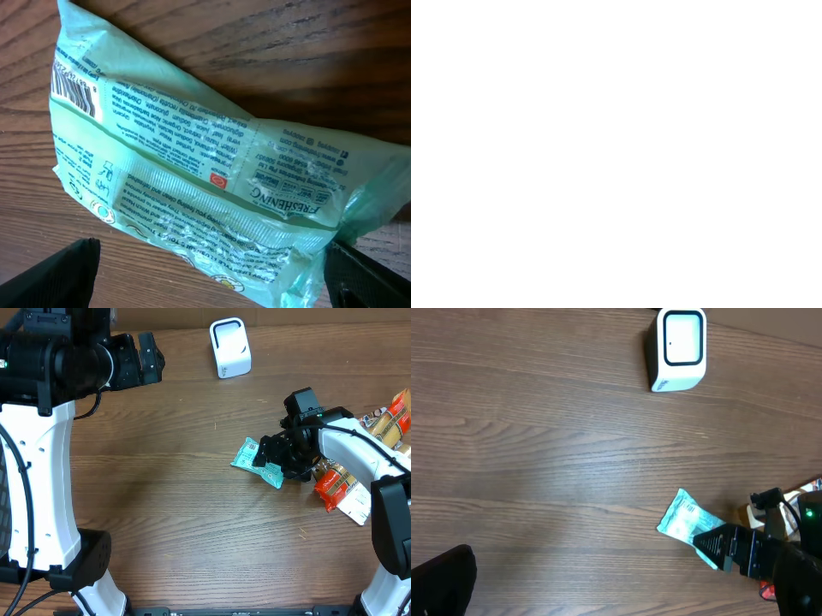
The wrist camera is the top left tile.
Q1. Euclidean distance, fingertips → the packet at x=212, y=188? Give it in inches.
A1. 1.0

